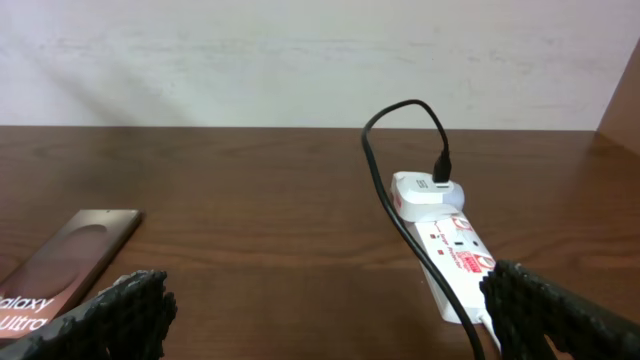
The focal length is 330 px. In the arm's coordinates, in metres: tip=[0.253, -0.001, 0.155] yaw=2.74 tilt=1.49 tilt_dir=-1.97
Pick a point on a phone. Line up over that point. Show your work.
Phone: pixel (43, 289)
Going straight down, the gripper lands: below the image
Error right in the image ≈ -0.243 m
Error up in the image ≈ 0.135 m
Image right, in the arm's axes = (cos(yaw), sin(yaw)) = (cos(2.74), sin(2.74)) = (-0.920, 0.391)
Image up, in the arm's axes = (-sin(yaw), cos(yaw)) = (-0.391, -0.920)
Move = error right × image right + error up × image up = -0.243 × (-0.920, 0.391) + 0.135 × (-0.391, -0.920) = (0.171, -0.219) m
Target = tip + move = (0.253, -0.001) + (0.171, -0.219) = (0.424, -0.220) m
Length of the move = √(0.171² + (-0.219)²) = 0.278 m
Already lined up (within 0.02 m)? 0.278 ≥ 0.02, so no
